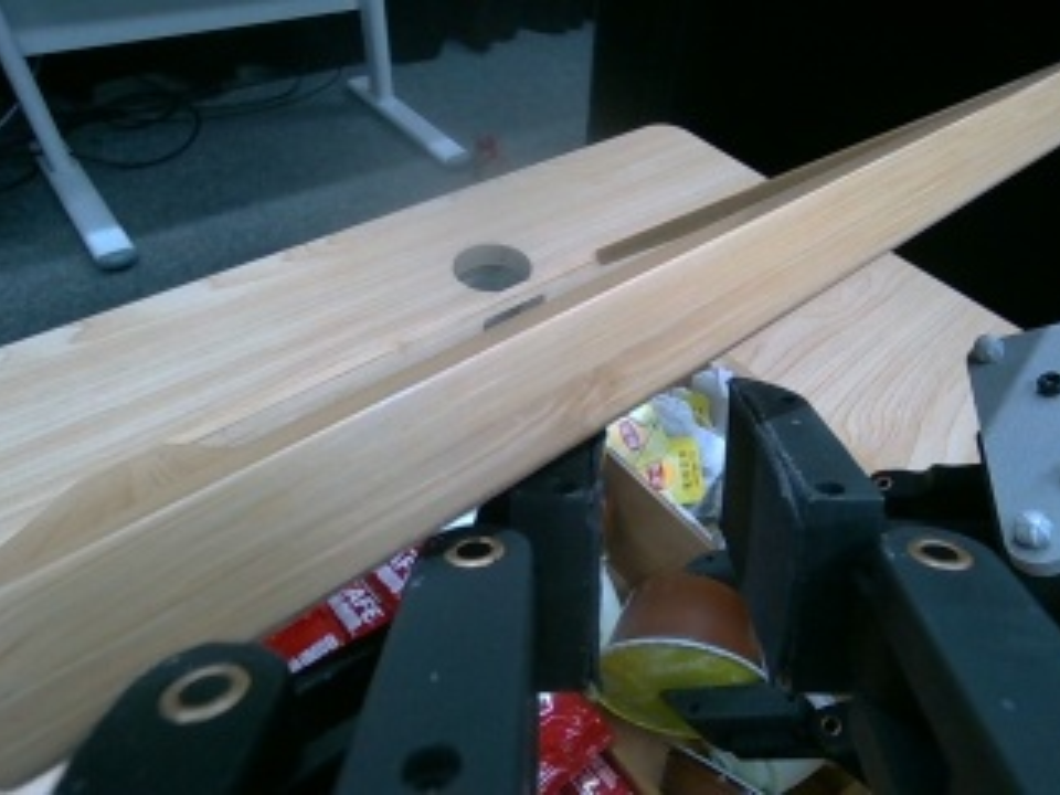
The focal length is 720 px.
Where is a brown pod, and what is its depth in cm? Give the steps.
Position in the image: (684, 644)
Opposite edges: (651, 727), (722, 584)
Span in pixels = sqrt((722 - 651)^2 + (727 - 584)^2) = 160 px
True span ≈ 4.5 cm
Depth = focal length * true span / span in pixels = 720 * 4.5 / 160 = 20.2 cm
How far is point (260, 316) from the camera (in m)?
0.41
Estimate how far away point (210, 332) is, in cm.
39.4
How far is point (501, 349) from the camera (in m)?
0.08
